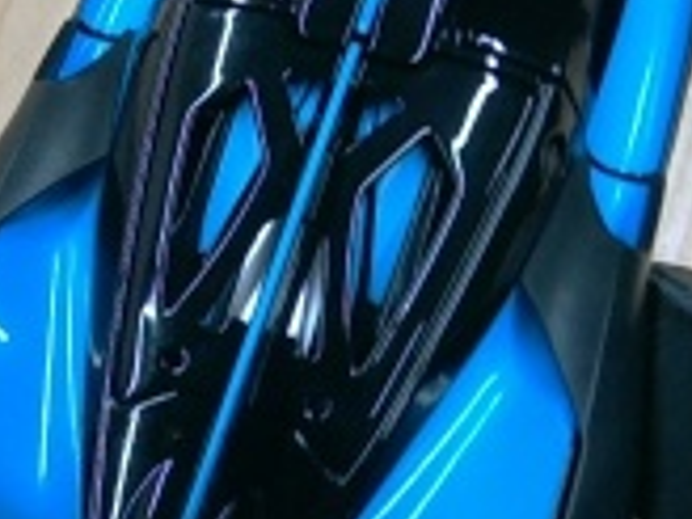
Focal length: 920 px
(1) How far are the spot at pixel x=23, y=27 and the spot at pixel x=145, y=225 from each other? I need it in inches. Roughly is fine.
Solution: 2
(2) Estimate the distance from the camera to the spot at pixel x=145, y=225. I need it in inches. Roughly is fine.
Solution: 3
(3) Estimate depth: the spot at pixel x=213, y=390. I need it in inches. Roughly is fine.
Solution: 3
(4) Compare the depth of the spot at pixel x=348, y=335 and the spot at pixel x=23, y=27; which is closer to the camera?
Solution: spot at pixel x=348, y=335
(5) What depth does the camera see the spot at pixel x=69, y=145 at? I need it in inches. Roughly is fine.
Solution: 3
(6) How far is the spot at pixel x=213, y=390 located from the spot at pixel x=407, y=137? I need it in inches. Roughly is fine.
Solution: 1
